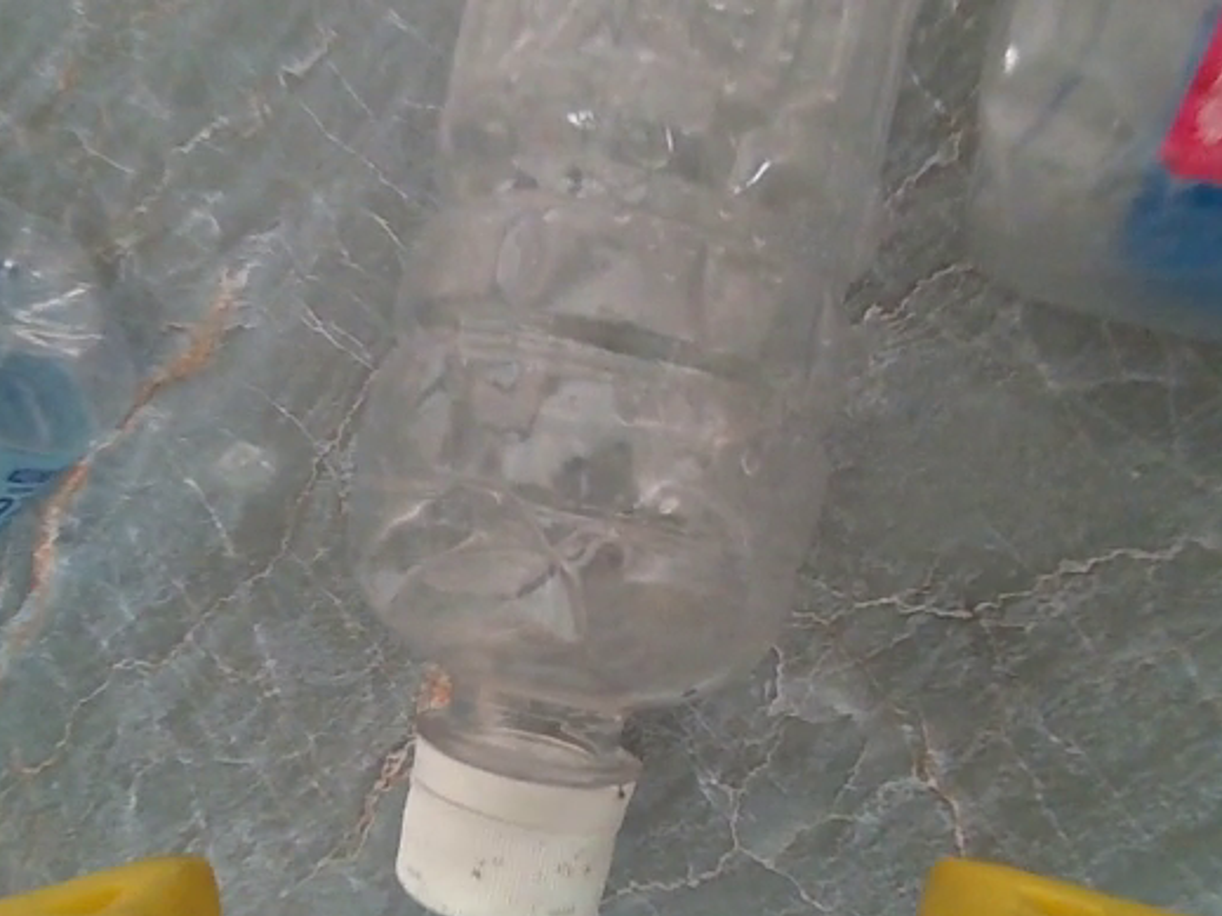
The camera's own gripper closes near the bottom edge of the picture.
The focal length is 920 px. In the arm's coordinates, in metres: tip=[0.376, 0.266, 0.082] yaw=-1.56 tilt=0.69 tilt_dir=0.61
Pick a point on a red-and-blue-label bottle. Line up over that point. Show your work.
Red-and-blue-label bottle: pixel (1159, 166)
Where the gripper would land: (732, 807)
Offset right in the image ~ 0.058 m
Offset up in the image ~ 0.073 m
Image right, in the arm's axes = (cos(yaw), sin(yaw)) = (cos(-1.56), sin(-1.56)) = (0.011, -1.000)
Image up, in the arm's axes = (-sin(yaw), cos(yaw)) = (1.000, 0.011)
Move = offset right * image right + offset up * image up = 0.058 * (0.011, -1.000) + 0.073 * (1.000, 0.011) = (0.074, -0.057) m
Goal = tip + move = (0.376, 0.266) + (0.074, -0.057) = (0.450, 0.209) m
Distance to move = sqrt(0.074**2 + (-0.057)**2) = 0.093 m
Lined up already (within 0.02 m)? 0.093 >= 0.02, so no
